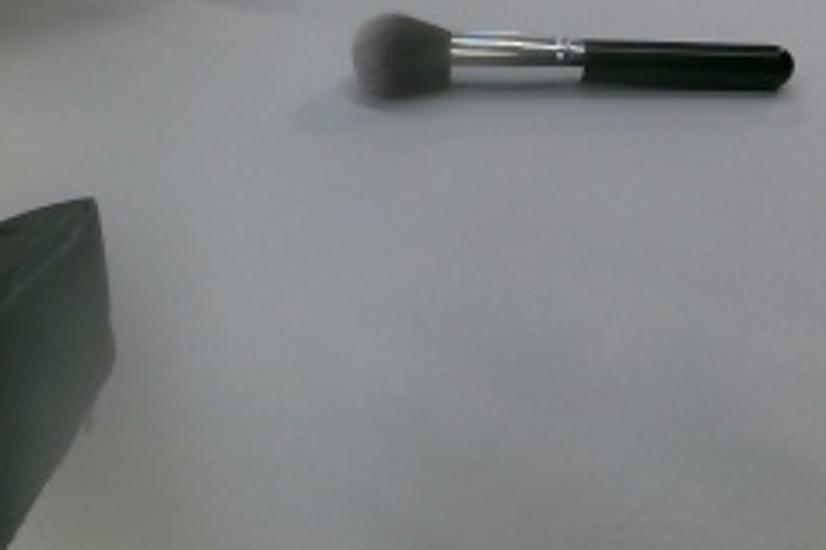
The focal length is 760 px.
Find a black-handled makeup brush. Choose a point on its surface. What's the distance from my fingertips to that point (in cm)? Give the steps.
Where the fingertips would meet: at (464, 218), depth ≈ 11.2 cm
Black-handled makeup brush: at (407, 50), depth ≈ 28.2 cm
Forward = object depth − fingertip depth = 28.2 − 11.2 = 17.0 cm
Right of the fingertips ≈ -0.8 cm
Down from the fingertips ≈ -5.2 cm
Total distance = √(forward² + right² + down²) = √(17.0² + (-0.8)² + (-5.2)²) = 17.8 cm
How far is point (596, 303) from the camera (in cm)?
20.6
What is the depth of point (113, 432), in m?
0.179
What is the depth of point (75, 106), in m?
0.296
